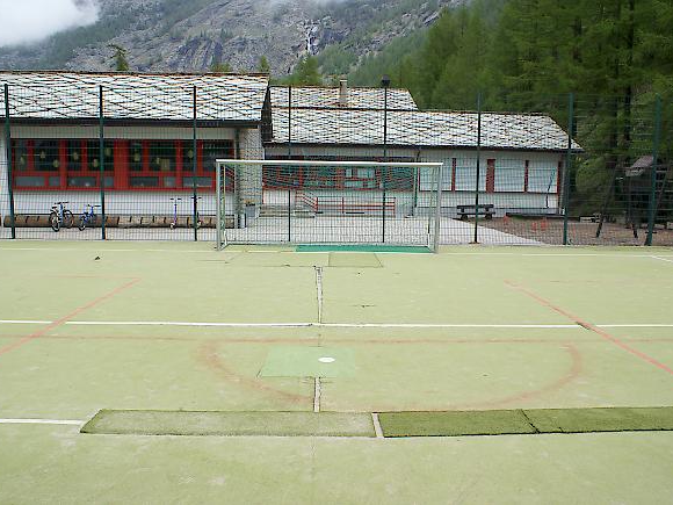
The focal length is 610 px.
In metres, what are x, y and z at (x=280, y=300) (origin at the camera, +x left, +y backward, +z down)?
(0.69, -7.52, 0.58)

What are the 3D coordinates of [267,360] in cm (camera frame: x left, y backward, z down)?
(57, -509, 89)

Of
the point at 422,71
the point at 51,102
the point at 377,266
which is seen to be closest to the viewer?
the point at 377,266

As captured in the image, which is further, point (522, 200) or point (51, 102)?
point (522, 200)

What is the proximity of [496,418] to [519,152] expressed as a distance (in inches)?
882

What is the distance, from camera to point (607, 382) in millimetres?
4653

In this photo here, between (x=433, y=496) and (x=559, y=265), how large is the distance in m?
8.96

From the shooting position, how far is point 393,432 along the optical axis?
364 centimetres

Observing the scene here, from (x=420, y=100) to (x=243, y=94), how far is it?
31119mm

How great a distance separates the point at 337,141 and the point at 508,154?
7.16 meters

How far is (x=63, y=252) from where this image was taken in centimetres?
1200

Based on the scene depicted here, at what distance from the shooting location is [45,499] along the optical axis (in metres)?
2.87

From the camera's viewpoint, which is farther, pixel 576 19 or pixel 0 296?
pixel 576 19

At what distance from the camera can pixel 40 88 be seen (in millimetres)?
18507

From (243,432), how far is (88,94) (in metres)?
17.2

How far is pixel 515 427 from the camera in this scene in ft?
12.3

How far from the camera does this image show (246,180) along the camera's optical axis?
1926 cm

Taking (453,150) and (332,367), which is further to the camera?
(453,150)

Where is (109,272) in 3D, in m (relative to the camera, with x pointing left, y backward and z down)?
(3.51, -9.55, 0.31)

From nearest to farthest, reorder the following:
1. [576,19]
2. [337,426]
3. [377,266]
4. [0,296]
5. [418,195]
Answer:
[337,426]
[0,296]
[377,266]
[418,195]
[576,19]

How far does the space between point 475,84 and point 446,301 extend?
3285 cm

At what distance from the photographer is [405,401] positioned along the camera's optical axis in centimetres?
419

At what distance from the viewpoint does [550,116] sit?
91.8ft
